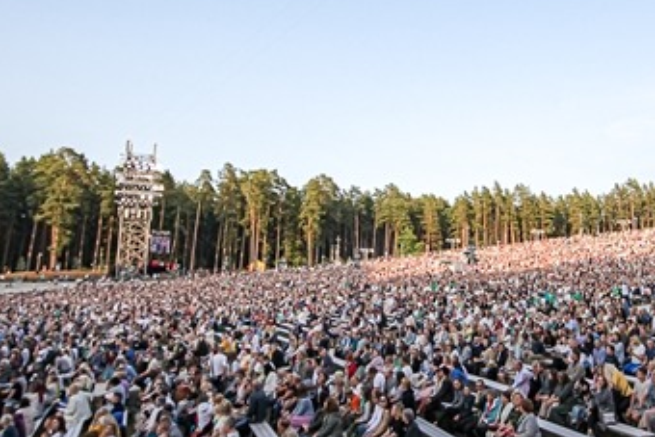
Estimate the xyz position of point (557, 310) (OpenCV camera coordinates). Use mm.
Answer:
(9266, 3783, 24680)

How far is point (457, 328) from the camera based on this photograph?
69.2ft

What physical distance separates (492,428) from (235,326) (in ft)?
59.1

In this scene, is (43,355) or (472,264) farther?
(472,264)

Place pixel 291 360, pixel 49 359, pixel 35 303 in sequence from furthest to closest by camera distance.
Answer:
1. pixel 35 303
2. pixel 49 359
3. pixel 291 360

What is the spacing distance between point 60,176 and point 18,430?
80.5m

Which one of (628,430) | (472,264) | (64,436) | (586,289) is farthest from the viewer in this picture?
(472,264)

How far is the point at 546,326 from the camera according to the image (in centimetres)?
2020

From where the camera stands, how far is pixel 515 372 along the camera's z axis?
1437cm

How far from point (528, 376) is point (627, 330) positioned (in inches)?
231

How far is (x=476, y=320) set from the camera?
22.7 meters

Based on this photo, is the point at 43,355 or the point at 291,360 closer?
the point at 291,360

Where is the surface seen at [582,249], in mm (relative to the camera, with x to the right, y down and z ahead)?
(27246, 3512, 64643)

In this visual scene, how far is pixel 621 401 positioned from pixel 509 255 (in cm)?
6036

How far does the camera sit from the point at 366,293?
38.4 m

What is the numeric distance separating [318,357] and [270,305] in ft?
55.0

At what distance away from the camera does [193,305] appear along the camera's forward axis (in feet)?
119

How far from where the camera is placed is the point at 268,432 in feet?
44.3

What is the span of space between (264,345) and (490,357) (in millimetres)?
8059

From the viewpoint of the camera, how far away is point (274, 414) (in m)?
14.8

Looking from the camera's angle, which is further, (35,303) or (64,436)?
(35,303)

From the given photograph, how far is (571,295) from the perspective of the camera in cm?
2844

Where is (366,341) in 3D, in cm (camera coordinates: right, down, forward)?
(143, 389, 2090)
